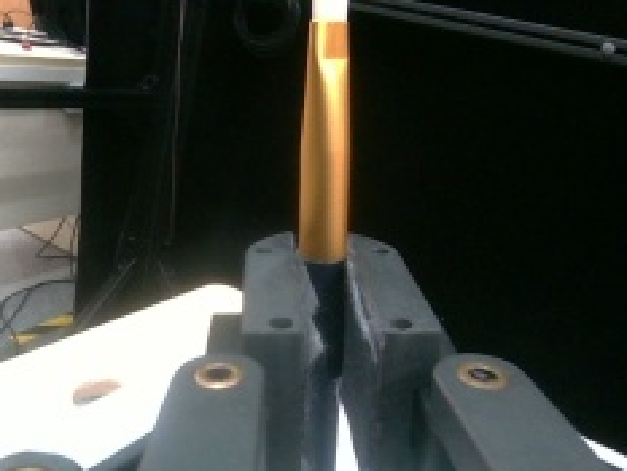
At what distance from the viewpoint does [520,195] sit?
120.1cm

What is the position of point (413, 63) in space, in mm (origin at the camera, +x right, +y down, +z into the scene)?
(210, -369, 1276)

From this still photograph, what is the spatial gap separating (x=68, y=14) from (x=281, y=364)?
2.090m

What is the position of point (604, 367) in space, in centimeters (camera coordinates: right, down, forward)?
(56.0, 25.7, 117.6)

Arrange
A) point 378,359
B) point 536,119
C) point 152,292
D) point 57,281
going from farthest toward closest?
point 57,281 > point 152,292 > point 536,119 > point 378,359

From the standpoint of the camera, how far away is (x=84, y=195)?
1.348m

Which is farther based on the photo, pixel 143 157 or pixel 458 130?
pixel 143 157

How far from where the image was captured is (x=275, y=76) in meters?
1.467

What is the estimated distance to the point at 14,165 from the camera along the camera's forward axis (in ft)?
5.256

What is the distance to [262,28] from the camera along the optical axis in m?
1.472

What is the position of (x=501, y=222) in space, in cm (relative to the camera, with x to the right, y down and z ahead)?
(38.2, -2.7, 123.2)

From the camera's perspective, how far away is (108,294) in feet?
4.940

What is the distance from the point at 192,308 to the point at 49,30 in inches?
66.85

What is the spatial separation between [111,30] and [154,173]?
0.370 meters

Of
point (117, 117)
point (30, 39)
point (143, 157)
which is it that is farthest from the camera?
point (30, 39)

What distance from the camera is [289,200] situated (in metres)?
1.498

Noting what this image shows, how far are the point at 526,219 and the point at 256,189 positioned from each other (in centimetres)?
67.3

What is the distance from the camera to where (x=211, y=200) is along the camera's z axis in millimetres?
1621

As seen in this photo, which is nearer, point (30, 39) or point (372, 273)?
point (372, 273)

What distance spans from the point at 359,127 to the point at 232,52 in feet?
1.356

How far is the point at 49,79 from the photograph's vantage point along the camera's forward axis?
1501mm

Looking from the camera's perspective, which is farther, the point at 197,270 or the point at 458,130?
the point at 197,270

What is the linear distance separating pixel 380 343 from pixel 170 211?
151.5 cm
